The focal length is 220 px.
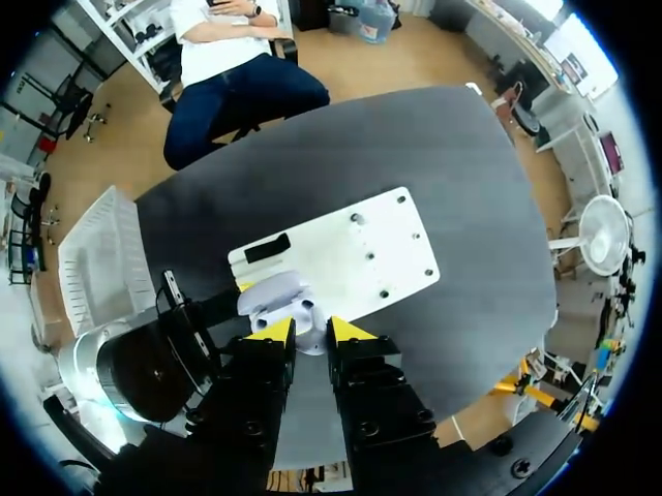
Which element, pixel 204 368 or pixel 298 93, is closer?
pixel 204 368

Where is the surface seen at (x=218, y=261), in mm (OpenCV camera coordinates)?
(-158, 33, 321)

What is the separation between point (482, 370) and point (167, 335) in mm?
522

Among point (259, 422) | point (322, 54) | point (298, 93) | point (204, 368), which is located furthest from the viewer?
point (322, 54)

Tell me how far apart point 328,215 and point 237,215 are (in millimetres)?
143

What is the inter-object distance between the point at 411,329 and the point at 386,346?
0.893 feet

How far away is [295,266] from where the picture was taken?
0.31 meters

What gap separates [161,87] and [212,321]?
1184mm

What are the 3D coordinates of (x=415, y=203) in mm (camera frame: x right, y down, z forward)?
(156, -61, 327)

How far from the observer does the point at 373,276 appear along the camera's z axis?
31.1 cm

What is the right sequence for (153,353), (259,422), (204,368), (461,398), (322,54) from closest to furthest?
(259,422) → (153,353) → (204,368) → (461,398) → (322,54)

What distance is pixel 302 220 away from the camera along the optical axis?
326 mm

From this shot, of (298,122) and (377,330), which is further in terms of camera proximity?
(298,122)

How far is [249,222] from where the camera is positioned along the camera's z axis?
327 mm

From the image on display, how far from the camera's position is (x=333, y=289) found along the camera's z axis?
0.31 m

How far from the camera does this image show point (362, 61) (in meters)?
1.22

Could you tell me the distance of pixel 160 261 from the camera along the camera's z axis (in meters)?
0.32

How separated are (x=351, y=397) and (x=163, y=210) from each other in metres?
0.42

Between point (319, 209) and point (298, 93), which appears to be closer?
point (319, 209)

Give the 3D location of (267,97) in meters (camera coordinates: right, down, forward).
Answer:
(-0.181, -0.503, 0.635)

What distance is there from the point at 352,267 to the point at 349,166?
158 mm

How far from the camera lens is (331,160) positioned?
0.34 m

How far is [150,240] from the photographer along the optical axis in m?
0.33
